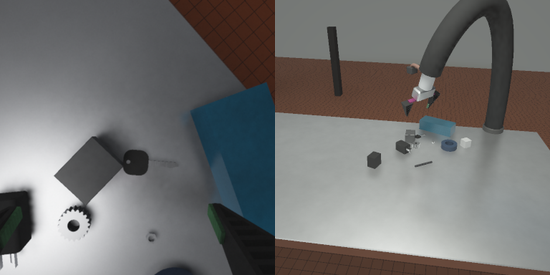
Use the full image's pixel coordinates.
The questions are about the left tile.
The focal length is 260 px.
Which way to the gear from the tool tip, left or right? Use a full sentence. Answer: With the gripper as reference, the gear sits to the left.
Is the block at (89, 170) leftward or rightward of the gripper? Use a full sentence. Answer: The lateral correction needed for the block at (89, 170) is to the left.
The nut: lateral and vertical shift needed to align the TCP? Use a full sentence. Answer: Along its own axes, the gripper should go toward the nut by 3 centimetres to the right and 10 centimetres down.
